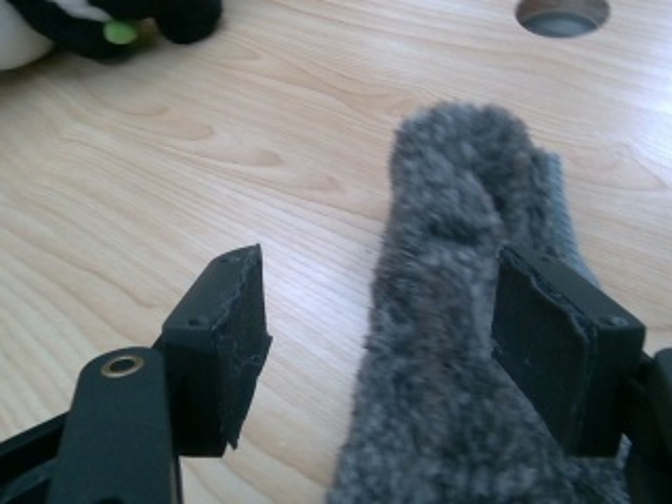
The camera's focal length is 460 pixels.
Give me the depth of the surface at (534, 97).
226 mm.
I want to know how far the surface at (511, 55) is from the surface at (271, 446).
227 mm.
What is the range offset of the surface at (160, 242) behind the surface at (271, 446)?
58 mm.
